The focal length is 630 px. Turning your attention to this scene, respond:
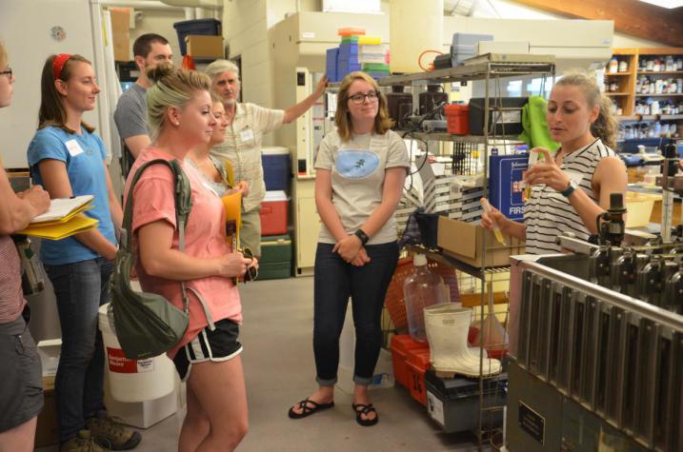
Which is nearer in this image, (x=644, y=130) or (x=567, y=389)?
(x=567, y=389)

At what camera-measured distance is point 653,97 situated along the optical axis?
29.0ft

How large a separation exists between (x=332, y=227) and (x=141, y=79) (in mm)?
1300

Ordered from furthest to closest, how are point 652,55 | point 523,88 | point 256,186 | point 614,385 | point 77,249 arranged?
1. point 652,55
2. point 523,88
3. point 256,186
4. point 77,249
5. point 614,385

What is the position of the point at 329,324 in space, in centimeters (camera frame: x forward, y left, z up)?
(289, 6, -46)

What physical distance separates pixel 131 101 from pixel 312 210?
2.62 metres

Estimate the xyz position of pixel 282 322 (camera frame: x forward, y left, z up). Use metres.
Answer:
(4.44, 0.42, -0.68)

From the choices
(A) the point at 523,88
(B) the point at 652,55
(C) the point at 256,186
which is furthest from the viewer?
(B) the point at 652,55

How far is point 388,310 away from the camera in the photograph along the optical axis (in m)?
3.52

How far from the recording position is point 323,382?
3051 mm

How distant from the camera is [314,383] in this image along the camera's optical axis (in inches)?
136

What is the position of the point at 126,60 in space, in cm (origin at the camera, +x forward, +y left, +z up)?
(568, 195, 150)

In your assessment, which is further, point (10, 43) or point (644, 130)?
point (644, 130)

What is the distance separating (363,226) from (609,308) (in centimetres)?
170

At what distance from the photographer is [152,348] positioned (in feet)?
5.44

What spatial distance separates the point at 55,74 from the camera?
2385 millimetres

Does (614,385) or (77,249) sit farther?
(77,249)

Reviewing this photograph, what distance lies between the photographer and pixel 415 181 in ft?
10.9

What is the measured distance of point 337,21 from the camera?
514 centimetres

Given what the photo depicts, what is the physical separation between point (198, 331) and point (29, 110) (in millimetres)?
2153

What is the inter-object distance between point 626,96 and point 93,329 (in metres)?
8.19

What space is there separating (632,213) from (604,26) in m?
3.18

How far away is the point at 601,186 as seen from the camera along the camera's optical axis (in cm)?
210
